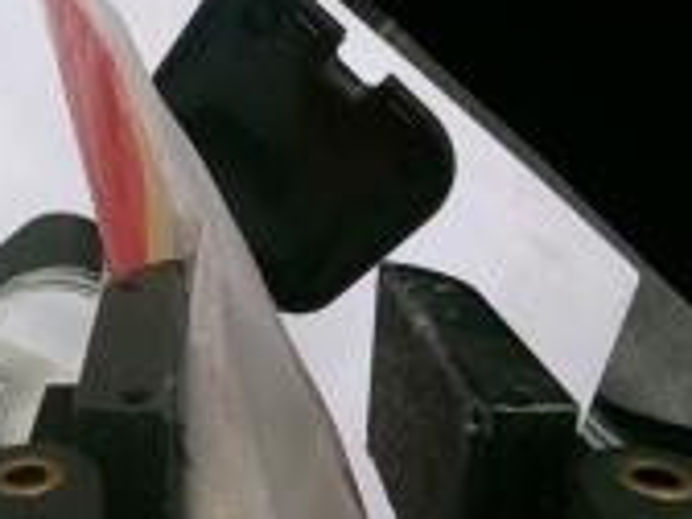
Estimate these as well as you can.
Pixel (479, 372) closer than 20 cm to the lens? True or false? True.
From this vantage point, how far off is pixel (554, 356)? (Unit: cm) 44.3 cm.
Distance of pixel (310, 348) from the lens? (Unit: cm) 36.3 cm.
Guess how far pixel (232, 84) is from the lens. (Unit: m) 0.214 m.
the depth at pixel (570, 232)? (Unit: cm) 49.4 cm.
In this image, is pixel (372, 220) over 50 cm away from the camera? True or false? False.
